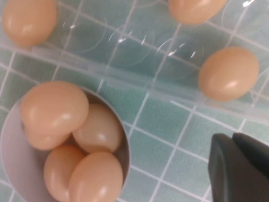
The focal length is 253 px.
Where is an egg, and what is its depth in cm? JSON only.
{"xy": [229, 73], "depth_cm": 19.6}
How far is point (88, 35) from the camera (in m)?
0.252
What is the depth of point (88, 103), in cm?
21.0
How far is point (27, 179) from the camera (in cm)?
24.7
